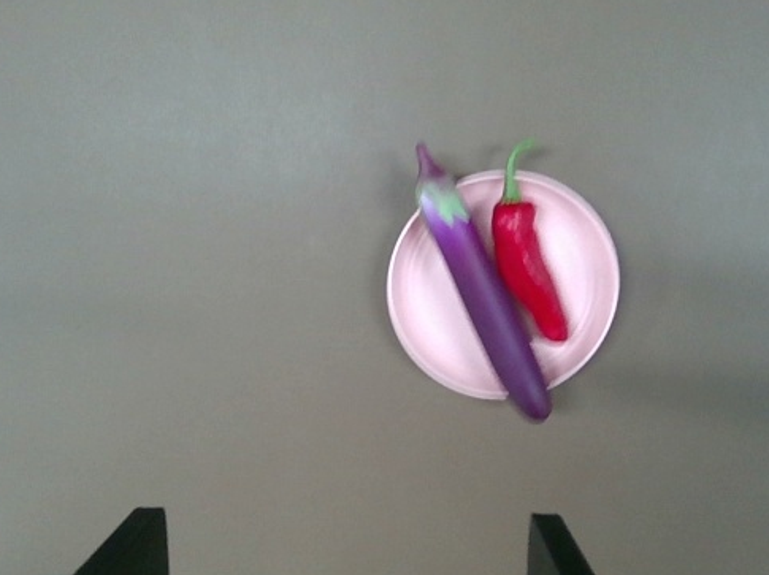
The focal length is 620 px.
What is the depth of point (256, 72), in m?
0.55
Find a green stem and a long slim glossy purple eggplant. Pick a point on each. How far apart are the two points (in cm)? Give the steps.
Green stem: pixel (511, 195), depth: about 51.2 cm
Long slim glossy purple eggplant: pixel (489, 306), depth: about 51.2 cm
Offset in the image plane: about 9.4 cm
Depth offset = 51.2 - 51.2 = 0.0 cm
Total distance = sqrt(offset in the image plane^2 + depth offset^2) = sqrt(9.4^2 + 0.0^2) = 9.4 cm
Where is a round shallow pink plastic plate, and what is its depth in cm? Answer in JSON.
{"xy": [430, 317], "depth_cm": 56.9}
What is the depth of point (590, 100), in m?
0.52
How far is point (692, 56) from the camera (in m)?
0.50
